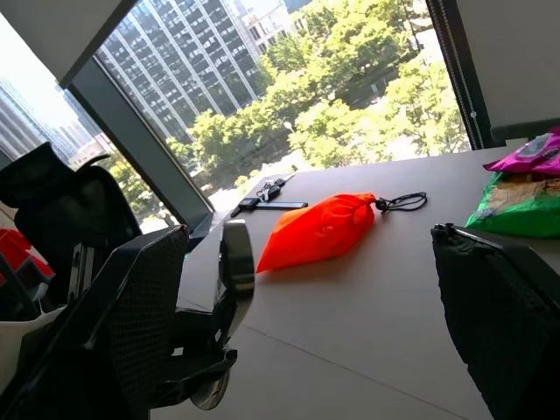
Question: For this image, determine the depth of the orange bag. In centimetres, please. Digits only.
Answer: 49

